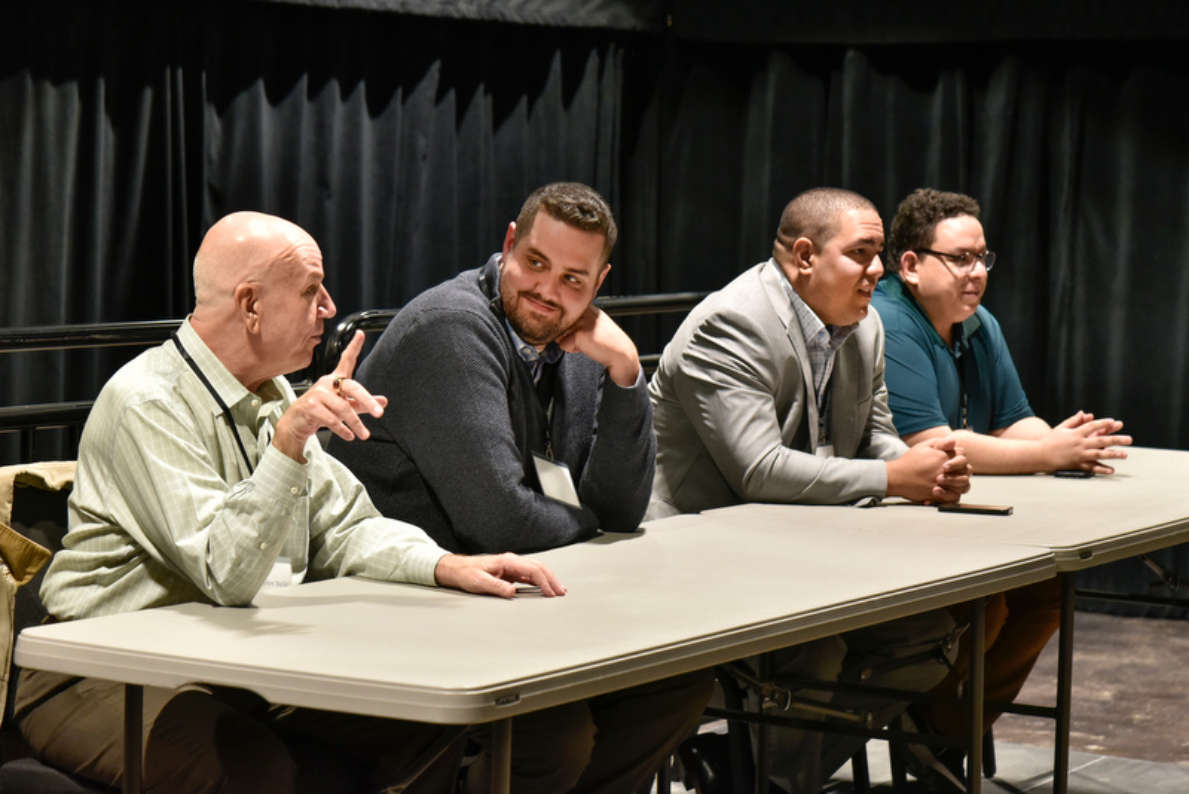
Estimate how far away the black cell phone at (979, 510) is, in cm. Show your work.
Opposite edges: (937, 507), (1013, 511)
Actual size across the line of sight ≈ 14.8 cm
Apparent size = sqrt((1013 - 937)^2 + (511 - 507)^2) = 76 px
Focal length ≈ 2680 px
Depth = focal length * actual size / apparent size = 2680 * 14.8 / 76 = 521.9 cm
